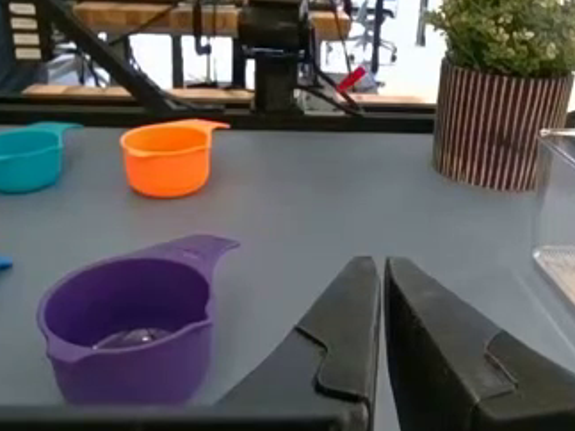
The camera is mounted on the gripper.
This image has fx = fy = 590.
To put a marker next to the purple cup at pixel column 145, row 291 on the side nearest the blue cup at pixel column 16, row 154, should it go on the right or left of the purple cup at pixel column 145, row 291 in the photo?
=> left
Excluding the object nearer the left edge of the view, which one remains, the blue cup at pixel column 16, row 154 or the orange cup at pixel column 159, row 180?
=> the orange cup
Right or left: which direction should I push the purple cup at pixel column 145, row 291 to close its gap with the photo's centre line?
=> right
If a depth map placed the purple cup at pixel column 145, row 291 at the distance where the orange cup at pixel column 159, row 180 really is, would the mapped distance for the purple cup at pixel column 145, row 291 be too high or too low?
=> too high
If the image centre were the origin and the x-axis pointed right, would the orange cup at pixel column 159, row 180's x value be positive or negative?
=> negative
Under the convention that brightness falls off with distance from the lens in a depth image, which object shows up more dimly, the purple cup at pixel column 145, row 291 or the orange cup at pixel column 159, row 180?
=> the orange cup
